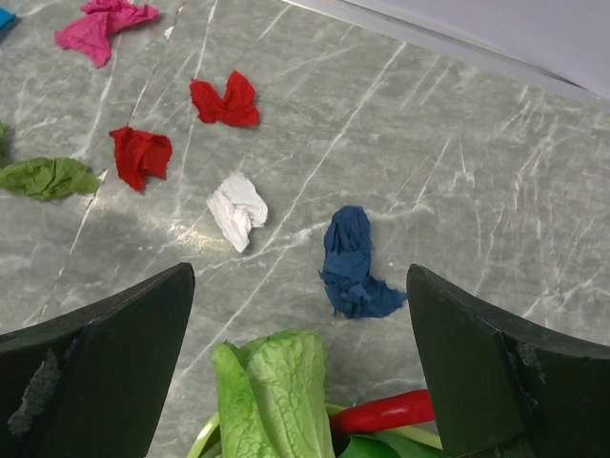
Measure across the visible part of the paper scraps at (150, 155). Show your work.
Real size ~ 5.9 cm
Endpoints: (116, 163), (172, 150)
Size in pixels = sqrt((172 - 116)**2 + (163 - 150)**2) = 57 px
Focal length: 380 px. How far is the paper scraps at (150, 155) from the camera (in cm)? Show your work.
Distance = focal length * real size / size in pixels = 380 * 5.9 / 57 = 39.3 cm
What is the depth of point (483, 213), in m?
0.432
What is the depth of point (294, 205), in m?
0.420
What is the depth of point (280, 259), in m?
0.409
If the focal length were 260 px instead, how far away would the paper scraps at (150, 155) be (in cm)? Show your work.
Distance = focal length * real size / size in pixels = 260 * 5.9 / 57 = 26.9 cm
